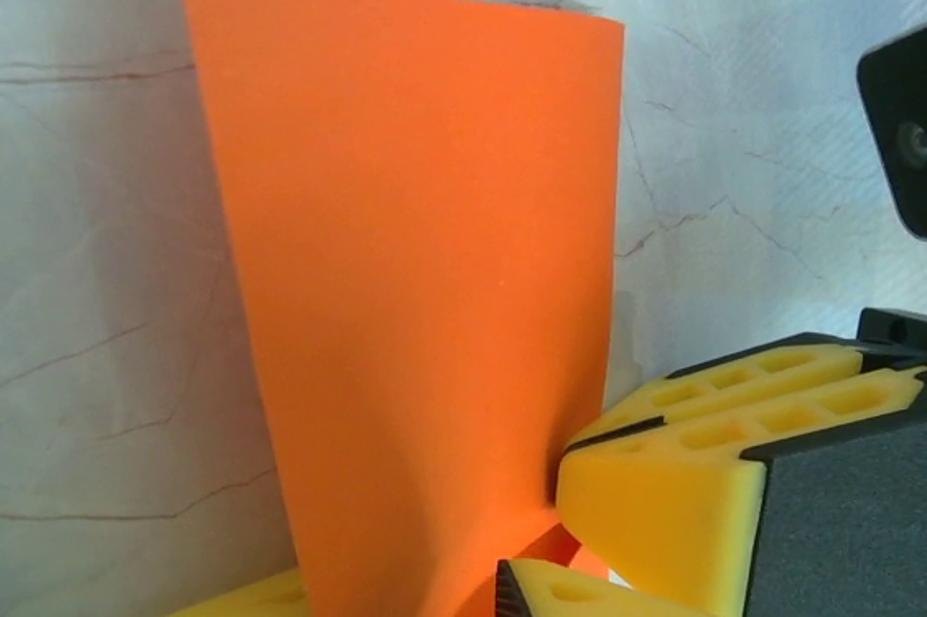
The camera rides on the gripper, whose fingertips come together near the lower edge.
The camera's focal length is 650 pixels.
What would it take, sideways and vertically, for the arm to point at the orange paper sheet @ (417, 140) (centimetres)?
Left 0.2 cm / up 5.8 cm

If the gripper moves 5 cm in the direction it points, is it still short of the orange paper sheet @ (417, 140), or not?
No

